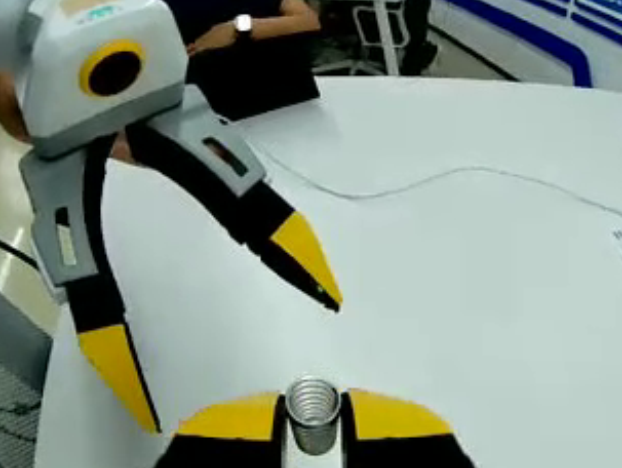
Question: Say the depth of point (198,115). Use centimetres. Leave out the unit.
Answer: 20.3

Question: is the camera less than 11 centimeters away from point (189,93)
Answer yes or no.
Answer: no

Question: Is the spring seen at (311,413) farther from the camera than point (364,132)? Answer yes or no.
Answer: no

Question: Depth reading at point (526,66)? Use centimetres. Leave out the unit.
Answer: 281.0

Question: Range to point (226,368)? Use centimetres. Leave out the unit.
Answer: 29.7

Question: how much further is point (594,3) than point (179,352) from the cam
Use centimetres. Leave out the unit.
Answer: 165.2

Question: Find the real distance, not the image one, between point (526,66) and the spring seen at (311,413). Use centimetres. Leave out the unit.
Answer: 340.3

